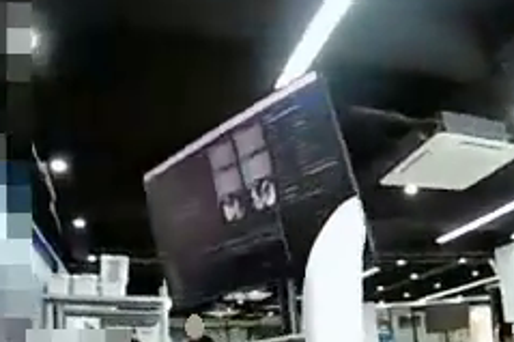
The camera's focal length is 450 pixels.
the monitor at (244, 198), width Approximately 344 millimetres.
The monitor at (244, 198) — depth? That's 920 millimetres.
